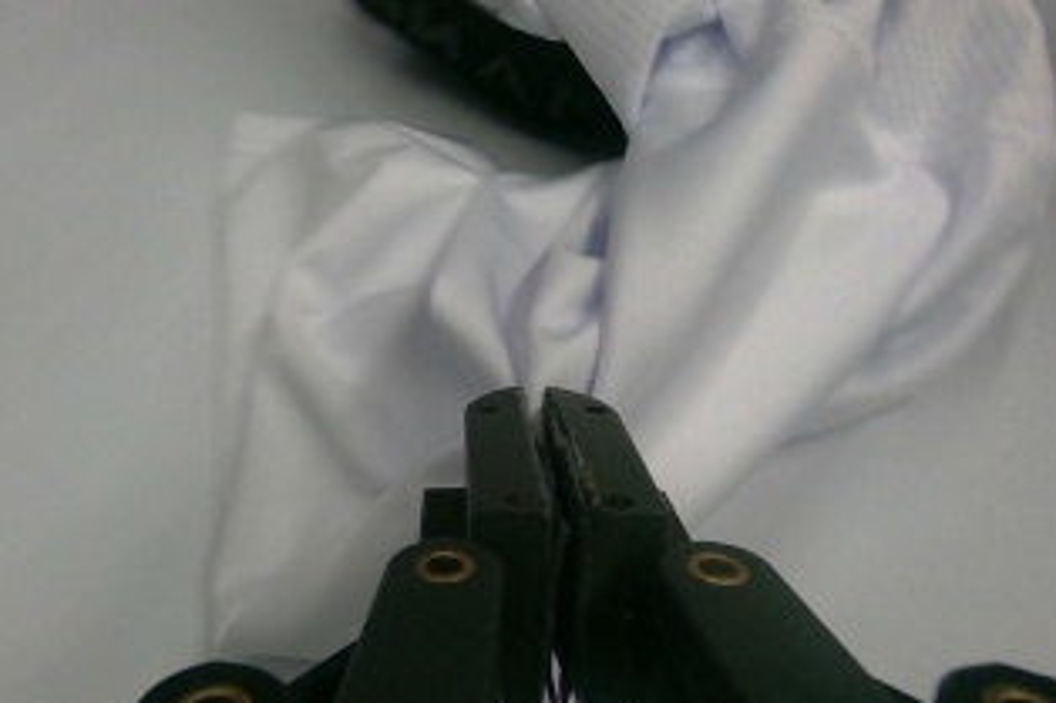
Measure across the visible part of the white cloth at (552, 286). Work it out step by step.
Physical size ≈ 18.1 cm
Endpoints: (226, 400), (1052, 112)
Size in pixels = √((1052 - 226)² + (400 - 112)²) = 875 px
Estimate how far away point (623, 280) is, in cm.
13.1
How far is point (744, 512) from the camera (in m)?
0.154
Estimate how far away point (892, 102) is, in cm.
14.5
